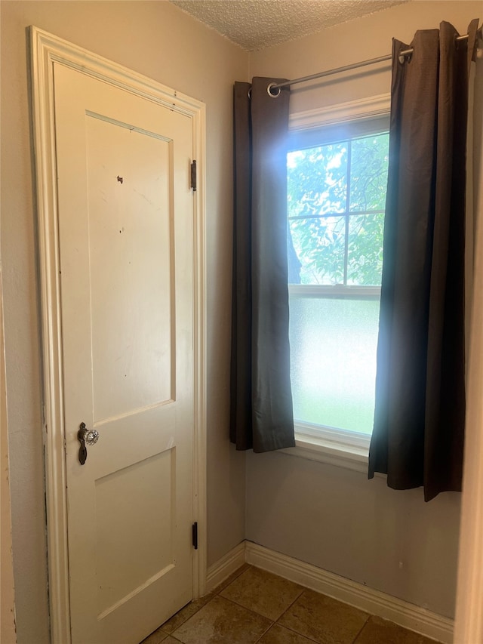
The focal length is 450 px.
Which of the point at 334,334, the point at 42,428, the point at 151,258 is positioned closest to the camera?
the point at 42,428

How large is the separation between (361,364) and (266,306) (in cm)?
50

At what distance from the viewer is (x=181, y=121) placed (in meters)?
1.83

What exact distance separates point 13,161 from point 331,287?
1.35 meters

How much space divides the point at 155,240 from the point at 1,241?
0.59 meters

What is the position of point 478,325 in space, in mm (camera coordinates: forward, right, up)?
(530, 277, -4)

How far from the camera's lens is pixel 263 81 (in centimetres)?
200

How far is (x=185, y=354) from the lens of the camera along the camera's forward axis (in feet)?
6.32

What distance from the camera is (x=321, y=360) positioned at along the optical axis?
7.00 ft

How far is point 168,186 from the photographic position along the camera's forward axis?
5.90ft

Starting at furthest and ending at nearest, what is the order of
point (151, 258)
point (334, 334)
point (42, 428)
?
point (334, 334) → point (151, 258) → point (42, 428)

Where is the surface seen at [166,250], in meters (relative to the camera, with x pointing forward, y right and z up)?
(1.81, -0.30, 0.29)

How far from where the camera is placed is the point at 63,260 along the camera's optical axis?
143cm

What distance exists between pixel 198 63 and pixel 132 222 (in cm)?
79

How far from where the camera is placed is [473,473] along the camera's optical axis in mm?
542

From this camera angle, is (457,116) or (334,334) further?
(334,334)

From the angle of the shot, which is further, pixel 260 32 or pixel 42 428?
pixel 260 32

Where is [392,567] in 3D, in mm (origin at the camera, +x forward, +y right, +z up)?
(1938, 644, -1050)

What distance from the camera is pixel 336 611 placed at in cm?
200

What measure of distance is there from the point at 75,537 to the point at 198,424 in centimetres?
67

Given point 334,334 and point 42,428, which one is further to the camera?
point 334,334

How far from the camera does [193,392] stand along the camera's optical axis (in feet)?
6.51

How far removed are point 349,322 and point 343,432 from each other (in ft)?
1.66
